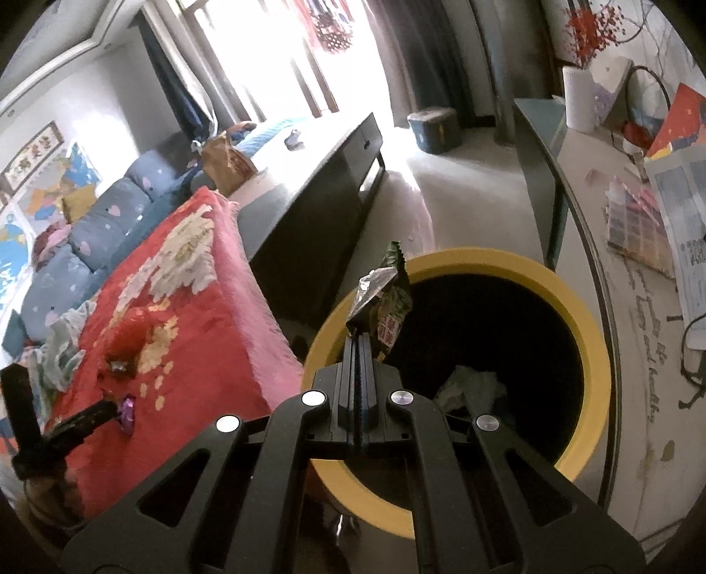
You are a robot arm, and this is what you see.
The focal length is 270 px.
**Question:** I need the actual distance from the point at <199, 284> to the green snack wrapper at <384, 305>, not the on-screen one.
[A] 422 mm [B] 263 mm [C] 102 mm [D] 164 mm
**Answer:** [B] 263 mm

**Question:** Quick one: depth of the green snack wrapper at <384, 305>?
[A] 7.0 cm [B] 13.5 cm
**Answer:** [B] 13.5 cm

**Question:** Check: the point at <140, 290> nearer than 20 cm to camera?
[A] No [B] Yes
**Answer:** [A] No

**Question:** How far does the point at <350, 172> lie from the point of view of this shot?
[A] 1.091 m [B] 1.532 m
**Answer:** [A] 1.091 m

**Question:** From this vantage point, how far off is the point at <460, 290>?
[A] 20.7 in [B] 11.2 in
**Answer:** [B] 11.2 in

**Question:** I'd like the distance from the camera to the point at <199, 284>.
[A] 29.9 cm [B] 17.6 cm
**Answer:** [A] 29.9 cm

